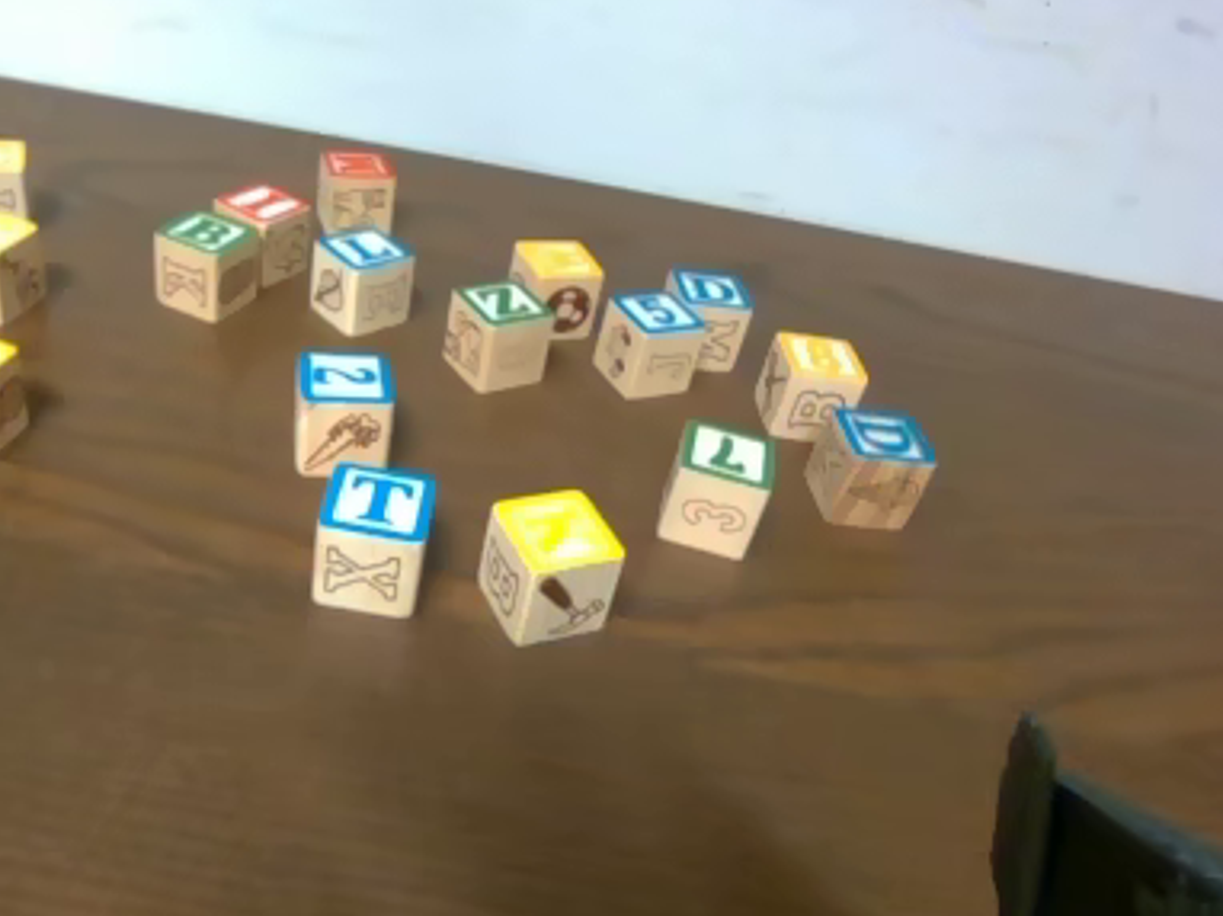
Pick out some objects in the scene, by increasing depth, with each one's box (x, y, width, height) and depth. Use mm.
wooden alphabet block: [311, 461, 124, 157]; 280 mm
wooden alphabet block: [480, 490, 144, 157]; 280 mm
wooden alphabet block: [295, 352, 99, 125]; 326 mm
wooden alphabet block: [660, 420, 115, 140]; 330 mm
wooden alphabet block: [807, 410, 128, 118]; 348 mm
wooden alphabet block: [445, 282, 109, 112]; 382 mm
wooden alphabet block: [756, 333, 112, 109]; 385 mm
wooden alphabet block: [595, 291, 109, 109]; 393 mm
wooden alphabet block: [154, 211, 105, 112]; 393 mm
wooden alphabet block: [311, 227, 105, 109]; 397 mm
wooden alphabet block: [509, 240, 96, 99]; 414 mm
wooden alphabet block: [215, 186, 96, 102]; 419 mm
wooden alphabet block: [317, 151, 80, 83]; 463 mm

